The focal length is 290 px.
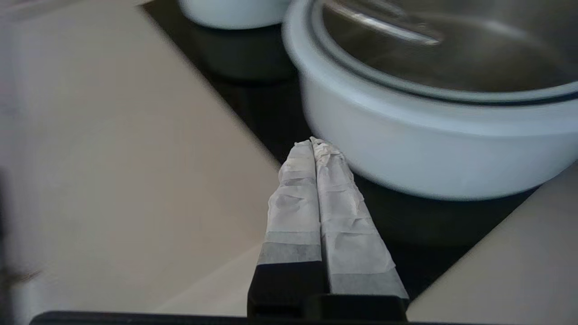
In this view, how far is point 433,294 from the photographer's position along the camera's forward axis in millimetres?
238

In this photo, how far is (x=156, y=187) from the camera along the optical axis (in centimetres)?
34.4

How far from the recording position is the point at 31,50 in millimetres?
613

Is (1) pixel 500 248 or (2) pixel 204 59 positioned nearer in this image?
(1) pixel 500 248

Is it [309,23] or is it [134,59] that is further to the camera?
[134,59]

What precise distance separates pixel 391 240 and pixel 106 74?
54.7 cm

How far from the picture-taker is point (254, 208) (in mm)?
312

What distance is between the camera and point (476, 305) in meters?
0.228

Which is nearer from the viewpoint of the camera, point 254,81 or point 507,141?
point 507,141

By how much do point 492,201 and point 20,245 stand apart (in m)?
0.499

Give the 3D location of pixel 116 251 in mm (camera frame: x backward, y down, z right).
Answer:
(-299, 92, -182)

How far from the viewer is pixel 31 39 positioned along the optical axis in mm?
650

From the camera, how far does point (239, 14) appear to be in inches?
20.66

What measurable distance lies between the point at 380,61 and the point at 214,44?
0.304 m

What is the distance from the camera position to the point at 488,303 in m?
0.228

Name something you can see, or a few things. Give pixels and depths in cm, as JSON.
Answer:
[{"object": "neighbour pot", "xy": [433, 148], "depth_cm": 23.4}]

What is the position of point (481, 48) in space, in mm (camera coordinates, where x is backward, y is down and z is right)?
(-384, -153, 255)

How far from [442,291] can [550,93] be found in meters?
0.172
